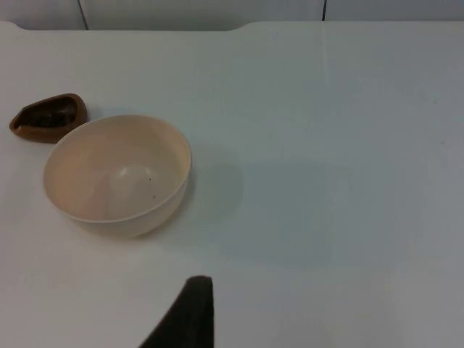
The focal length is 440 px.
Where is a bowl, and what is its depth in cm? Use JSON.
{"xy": [115, 175], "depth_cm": 50.9}
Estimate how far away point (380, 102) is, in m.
0.584
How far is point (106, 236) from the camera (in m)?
0.430
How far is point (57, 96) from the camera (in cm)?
57.0
